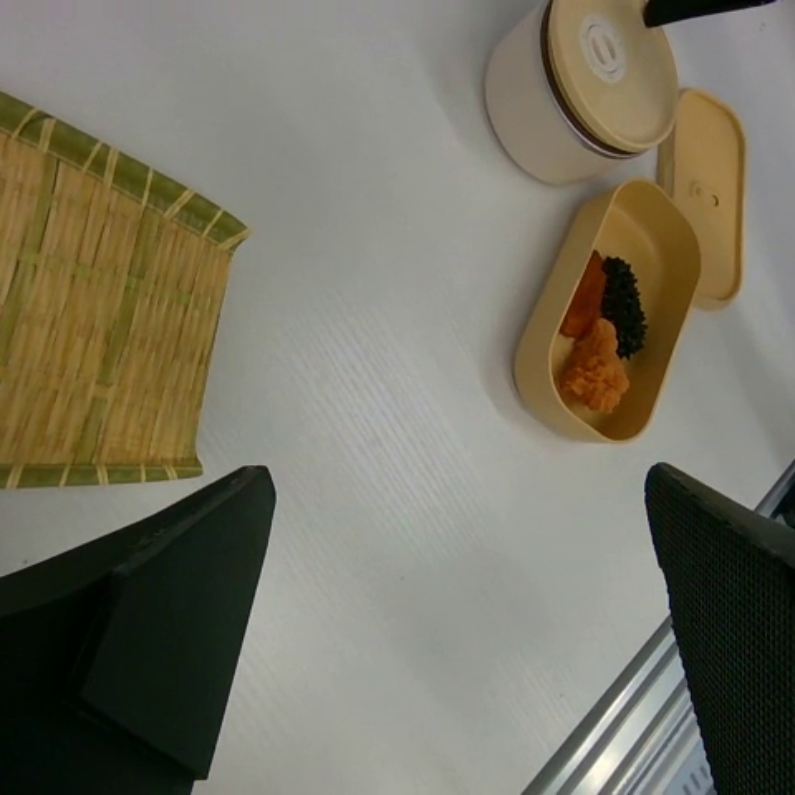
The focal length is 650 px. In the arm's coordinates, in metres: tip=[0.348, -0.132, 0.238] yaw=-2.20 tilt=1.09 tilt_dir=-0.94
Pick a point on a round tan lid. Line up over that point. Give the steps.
Round tan lid: at (615, 67)
Spot straight below the gripper: (243, 483)
Gap right in the picture ≈ 0.202 m
Gap up in the picture ≈ 0.262 m
Picture right, in the arm's axes = (cos(yaw), sin(yaw)) = (cos(-2.20), sin(-2.20)) = (-0.589, -0.808)
Picture up, in the arm's axes = (-sin(yaw), cos(yaw)) = (0.808, -0.589)
Move = gap right × picture right + gap up × picture up = 0.202 × (-0.589, -0.808) + 0.262 × (0.808, -0.589) = (0.093, -0.318) m
Goal = tip + move = (0.348, -0.132) + (0.093, -0.318) = (0.441, -0.450) m
Length of the move = √(0.093² + (-0.318)²) = 0.331 m
Already lined up (within 0.02 m)? 0.331 ≥ 0.02, so no
